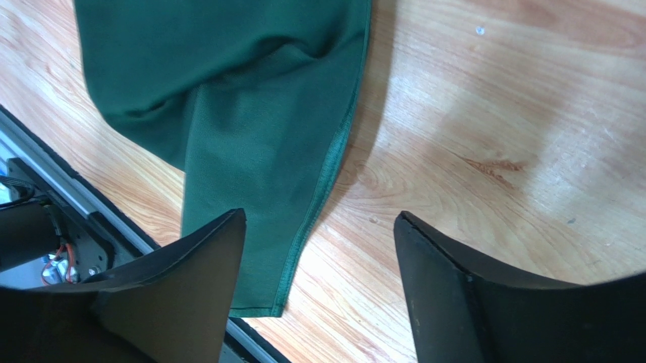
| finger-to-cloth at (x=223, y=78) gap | 11.8 cm. |
